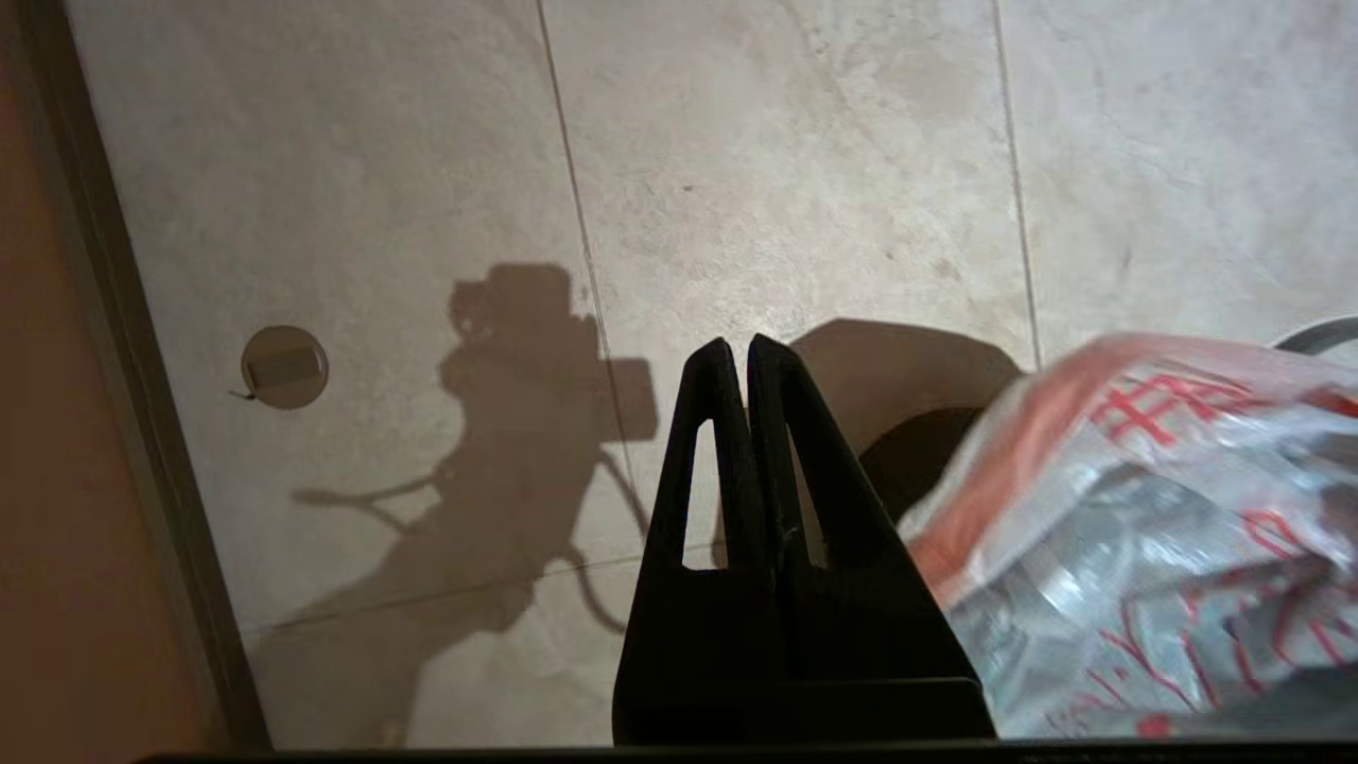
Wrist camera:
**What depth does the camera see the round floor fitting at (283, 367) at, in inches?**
19.1 in, roughly.

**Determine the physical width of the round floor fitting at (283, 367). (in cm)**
Looks like 6.1 cm.

